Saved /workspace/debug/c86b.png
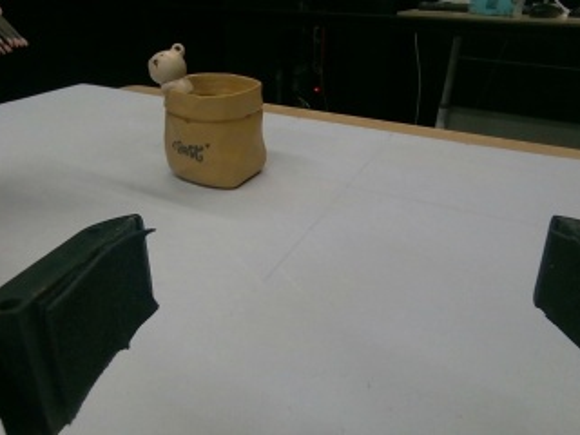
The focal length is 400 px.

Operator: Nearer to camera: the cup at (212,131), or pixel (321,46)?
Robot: cup at (212,131)
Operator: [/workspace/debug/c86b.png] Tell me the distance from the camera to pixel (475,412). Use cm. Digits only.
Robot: 15
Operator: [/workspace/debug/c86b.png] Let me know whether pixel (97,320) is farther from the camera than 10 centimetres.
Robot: No.
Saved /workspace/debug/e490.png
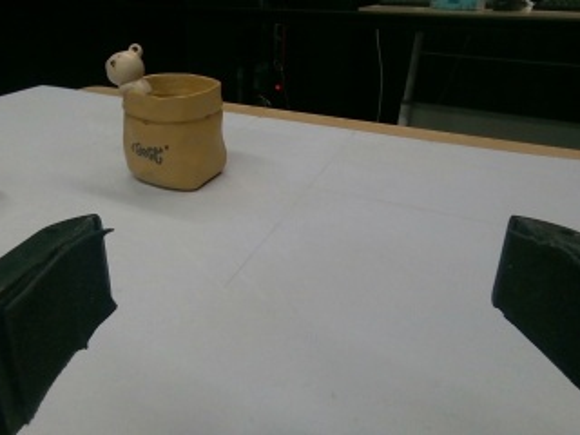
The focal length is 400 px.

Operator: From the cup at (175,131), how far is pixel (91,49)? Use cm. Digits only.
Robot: 143
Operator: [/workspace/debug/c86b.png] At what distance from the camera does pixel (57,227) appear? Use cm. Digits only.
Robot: 28
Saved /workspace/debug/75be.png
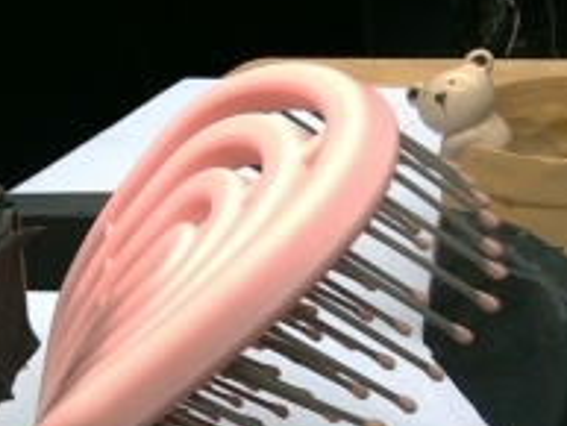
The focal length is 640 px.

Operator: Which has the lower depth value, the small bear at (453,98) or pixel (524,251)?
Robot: pixel (524,251)
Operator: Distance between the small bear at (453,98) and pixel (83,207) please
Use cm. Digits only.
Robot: 16
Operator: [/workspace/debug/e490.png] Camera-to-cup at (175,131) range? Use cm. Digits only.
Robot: 29
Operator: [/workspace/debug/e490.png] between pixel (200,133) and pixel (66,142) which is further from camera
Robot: pixel (66,142)
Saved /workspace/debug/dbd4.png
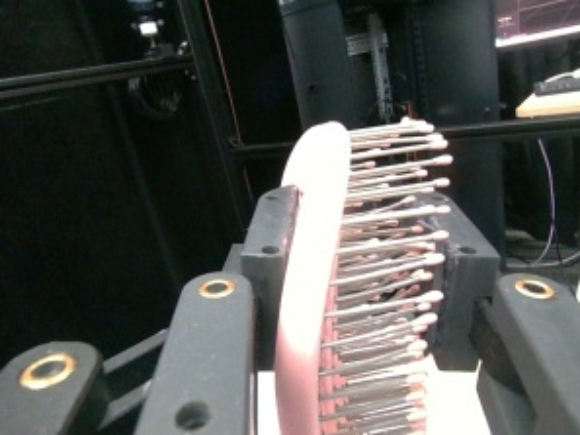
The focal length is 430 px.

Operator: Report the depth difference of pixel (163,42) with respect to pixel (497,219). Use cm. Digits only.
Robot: -25
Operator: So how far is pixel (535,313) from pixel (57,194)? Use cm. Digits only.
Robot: 129
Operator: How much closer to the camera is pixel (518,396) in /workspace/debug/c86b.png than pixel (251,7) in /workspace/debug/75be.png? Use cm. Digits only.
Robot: 137
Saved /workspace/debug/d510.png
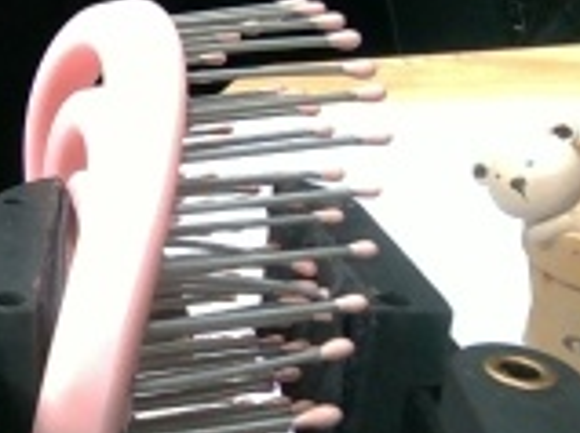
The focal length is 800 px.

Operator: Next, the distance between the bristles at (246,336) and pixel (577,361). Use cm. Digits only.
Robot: 22
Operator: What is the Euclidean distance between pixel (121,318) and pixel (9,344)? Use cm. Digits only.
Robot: 1
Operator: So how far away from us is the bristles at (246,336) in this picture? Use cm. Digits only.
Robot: 9
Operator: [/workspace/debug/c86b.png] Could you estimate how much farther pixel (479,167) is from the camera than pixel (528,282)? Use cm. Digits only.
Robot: 14
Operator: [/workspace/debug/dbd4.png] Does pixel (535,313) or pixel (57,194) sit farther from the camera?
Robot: pixel (57,194)
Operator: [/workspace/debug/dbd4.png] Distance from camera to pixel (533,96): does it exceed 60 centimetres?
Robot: Yes.
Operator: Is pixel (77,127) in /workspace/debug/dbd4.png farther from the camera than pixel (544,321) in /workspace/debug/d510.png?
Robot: Yes.
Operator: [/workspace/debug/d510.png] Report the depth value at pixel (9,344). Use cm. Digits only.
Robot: 7
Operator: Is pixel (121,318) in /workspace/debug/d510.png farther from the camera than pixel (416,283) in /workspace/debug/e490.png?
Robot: No.
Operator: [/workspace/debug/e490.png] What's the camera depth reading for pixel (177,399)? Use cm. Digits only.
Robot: 16
